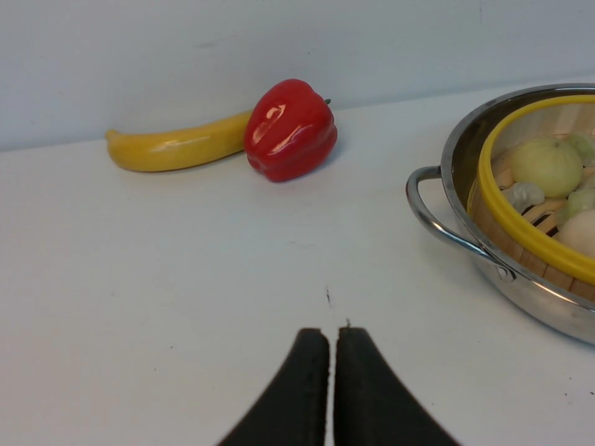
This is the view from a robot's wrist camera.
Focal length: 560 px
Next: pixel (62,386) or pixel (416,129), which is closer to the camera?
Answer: pixel (62,386)
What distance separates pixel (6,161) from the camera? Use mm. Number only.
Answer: 571
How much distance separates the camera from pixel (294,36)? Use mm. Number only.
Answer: 560
